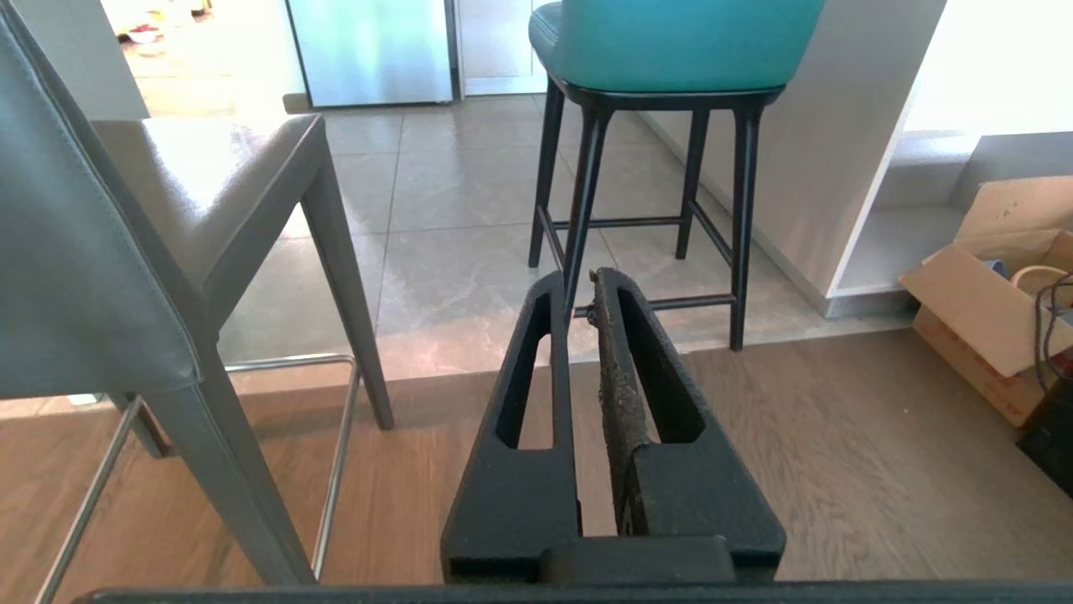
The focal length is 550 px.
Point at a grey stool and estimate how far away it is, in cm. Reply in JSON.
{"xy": [121, 320], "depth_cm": 31.0}
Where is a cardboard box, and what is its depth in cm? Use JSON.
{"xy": [974, 321], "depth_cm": 98.6}
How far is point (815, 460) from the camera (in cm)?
94.3
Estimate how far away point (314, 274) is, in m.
1.38
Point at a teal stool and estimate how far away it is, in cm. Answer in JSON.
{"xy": [639, 55], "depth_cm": 76.1}
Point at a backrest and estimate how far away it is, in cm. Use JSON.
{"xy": [680, 44], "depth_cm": 75.2}
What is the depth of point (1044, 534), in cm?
84.0
